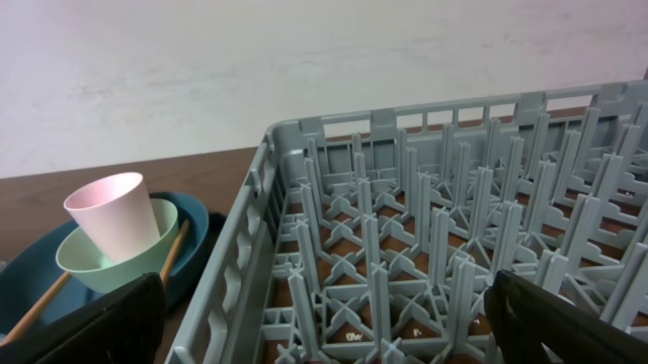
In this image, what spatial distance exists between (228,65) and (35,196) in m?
0.408

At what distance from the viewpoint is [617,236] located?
307 mm

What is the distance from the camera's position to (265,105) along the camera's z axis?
57.9 centimetres

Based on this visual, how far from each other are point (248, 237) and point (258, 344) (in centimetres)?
8.5

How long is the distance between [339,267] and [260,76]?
1.224ft

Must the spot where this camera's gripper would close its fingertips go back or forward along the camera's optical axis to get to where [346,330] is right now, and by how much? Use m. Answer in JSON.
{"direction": "forward", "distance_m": 0.169}

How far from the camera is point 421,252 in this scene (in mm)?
324

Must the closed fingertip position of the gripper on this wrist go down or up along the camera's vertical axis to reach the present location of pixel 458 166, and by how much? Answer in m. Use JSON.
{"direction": "up", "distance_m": 0.051}

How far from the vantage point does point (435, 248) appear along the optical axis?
267 millimetres

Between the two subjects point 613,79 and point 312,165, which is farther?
point 613,79

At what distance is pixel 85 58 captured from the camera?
54.4 centimetres

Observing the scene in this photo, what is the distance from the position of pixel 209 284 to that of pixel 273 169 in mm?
205

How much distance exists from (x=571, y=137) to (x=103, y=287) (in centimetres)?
49.1

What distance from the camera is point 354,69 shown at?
1.788 ft

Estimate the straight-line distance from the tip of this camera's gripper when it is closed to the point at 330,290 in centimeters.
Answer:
20.5

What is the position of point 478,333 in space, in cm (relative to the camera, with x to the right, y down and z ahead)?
(11.9, 11.6, 24.7)

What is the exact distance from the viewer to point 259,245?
30.1 centimetres

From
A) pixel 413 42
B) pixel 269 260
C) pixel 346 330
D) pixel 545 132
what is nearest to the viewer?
pixel 346 330

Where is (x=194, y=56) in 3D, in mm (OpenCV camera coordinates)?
(-208, -206, 540)

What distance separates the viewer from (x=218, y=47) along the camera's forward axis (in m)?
0.532

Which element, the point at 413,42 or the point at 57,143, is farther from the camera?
the point at 57,143

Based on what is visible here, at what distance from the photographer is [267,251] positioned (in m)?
0.321

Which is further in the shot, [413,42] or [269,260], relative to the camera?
[413,42]

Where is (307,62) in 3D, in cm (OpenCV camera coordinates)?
(-2.3, -19.6, 54.1)

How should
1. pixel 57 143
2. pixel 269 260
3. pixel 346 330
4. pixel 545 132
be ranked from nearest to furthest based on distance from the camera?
pixel 346 330 → pixel 269 260 → pixel 545 132 → pixel 57 143

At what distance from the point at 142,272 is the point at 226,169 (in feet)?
0.867

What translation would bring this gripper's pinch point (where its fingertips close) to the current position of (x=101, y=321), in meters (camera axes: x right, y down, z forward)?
(-0.046, -0.005, -0.026)
